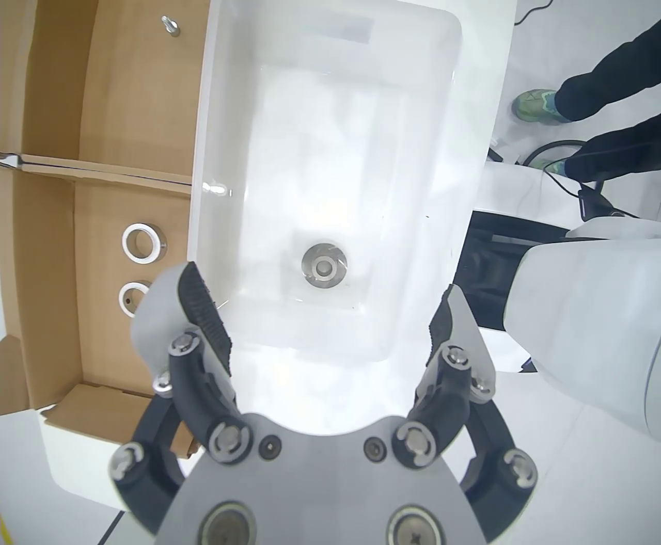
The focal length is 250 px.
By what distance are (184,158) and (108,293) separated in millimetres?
207

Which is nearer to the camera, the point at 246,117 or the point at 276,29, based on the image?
the point at 276,29

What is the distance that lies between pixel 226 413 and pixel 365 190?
27.5cm

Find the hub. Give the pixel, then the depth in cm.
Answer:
(324, 265), 29.3 cm

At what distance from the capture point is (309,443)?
0.059m

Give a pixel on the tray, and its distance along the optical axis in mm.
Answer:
(202, 155), 201 mm

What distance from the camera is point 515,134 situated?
3.019ft

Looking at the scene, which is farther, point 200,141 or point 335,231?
point 335,231

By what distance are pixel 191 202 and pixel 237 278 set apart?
123 millimetres

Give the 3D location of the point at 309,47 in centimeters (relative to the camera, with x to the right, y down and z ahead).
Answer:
(-1.3, -22.5, 23.3)

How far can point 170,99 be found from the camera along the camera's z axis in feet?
0.892

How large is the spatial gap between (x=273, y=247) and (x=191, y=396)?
24.6cm

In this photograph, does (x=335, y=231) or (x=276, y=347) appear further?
(x=335, y=231)

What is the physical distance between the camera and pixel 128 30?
0.256 m

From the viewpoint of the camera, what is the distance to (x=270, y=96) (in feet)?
0.887

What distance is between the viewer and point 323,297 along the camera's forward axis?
31.6 centimetres

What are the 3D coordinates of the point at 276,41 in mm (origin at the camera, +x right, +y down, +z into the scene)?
(-45, -231, 230)

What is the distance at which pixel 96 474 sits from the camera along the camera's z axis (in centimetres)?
38.5

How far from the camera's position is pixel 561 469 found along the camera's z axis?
46.18 inches
